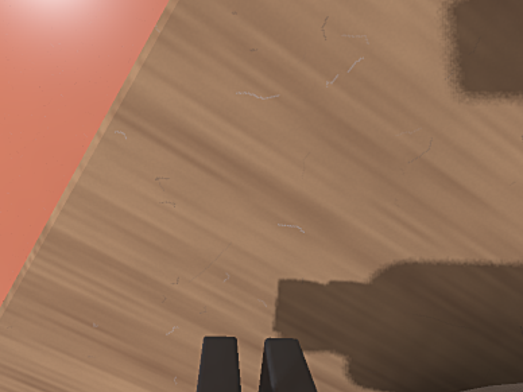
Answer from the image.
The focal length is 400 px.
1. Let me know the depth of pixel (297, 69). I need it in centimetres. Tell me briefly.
Somewhere near 10.1 cm.
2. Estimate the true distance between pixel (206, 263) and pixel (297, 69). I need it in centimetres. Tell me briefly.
Somewhere around 6.3 cm.
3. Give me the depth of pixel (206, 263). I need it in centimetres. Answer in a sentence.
I'd estimate 12.4 cm.
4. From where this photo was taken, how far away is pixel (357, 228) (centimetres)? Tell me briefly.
12.5 cm or so.
